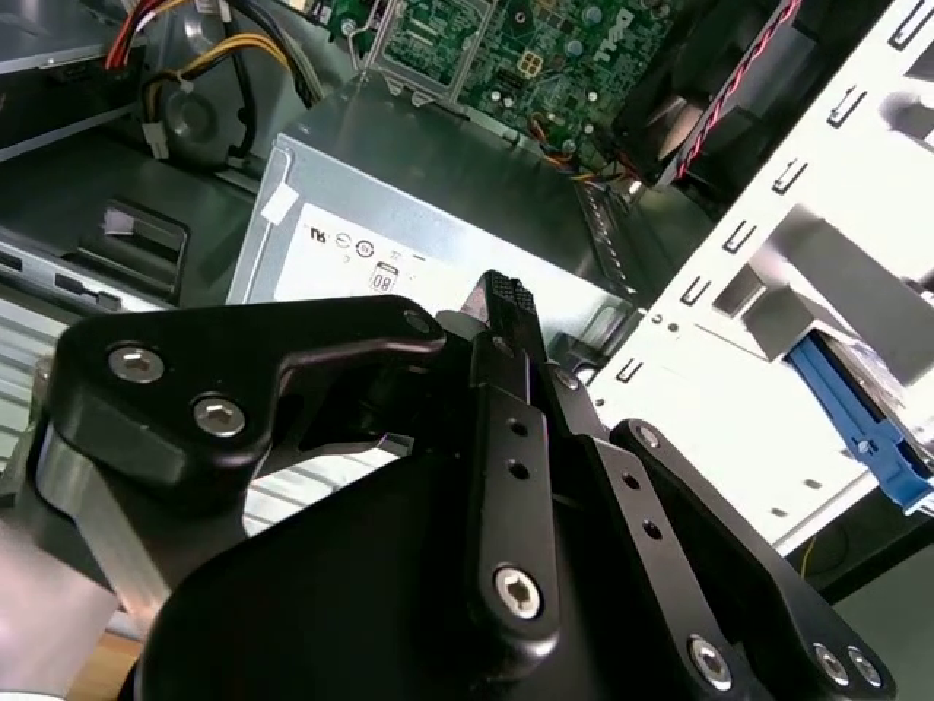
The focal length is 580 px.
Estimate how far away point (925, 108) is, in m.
0.301
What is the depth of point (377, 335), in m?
0.104
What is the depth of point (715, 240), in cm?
18.3
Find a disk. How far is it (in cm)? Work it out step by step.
Position in the image: (864, 427)
Opposite edges: (842, 439), (873, 412)
Apparent span = sqrt((873 - 842)**2 + (439 - 412)**2) = 41 px
Real span ~ 2.0 cm
Depth = focal length * real span / apparent span = 580 * 2.0 / 41 = 28.3 cm
